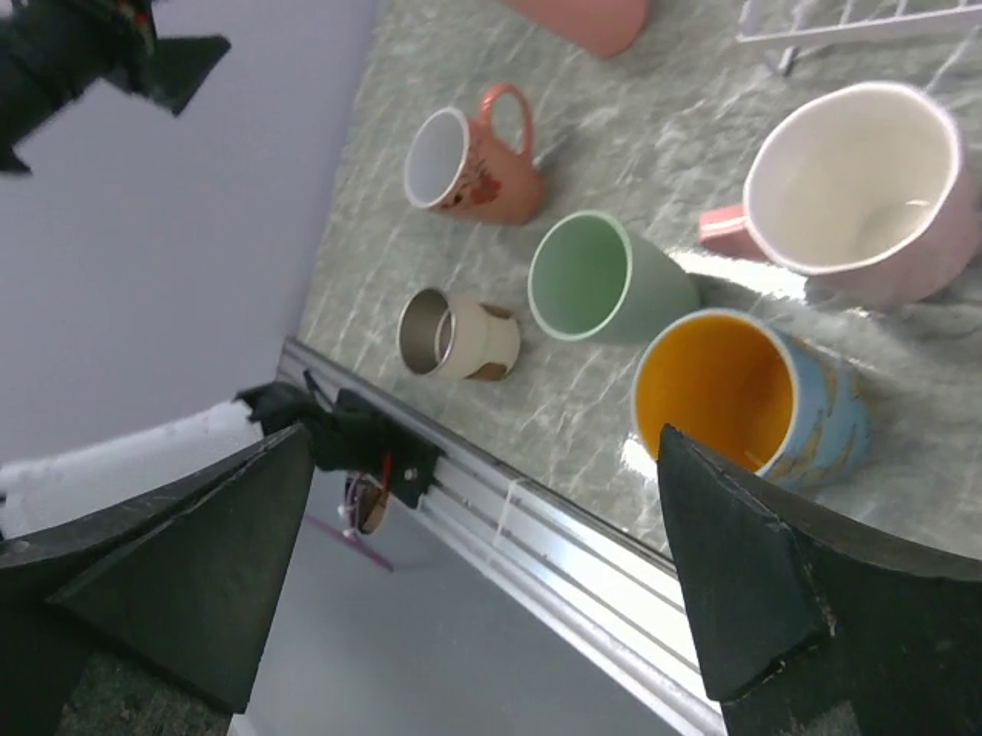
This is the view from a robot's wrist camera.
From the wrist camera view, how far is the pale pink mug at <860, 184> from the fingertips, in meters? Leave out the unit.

0.282

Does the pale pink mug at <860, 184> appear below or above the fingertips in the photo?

above

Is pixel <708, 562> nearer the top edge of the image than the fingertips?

no

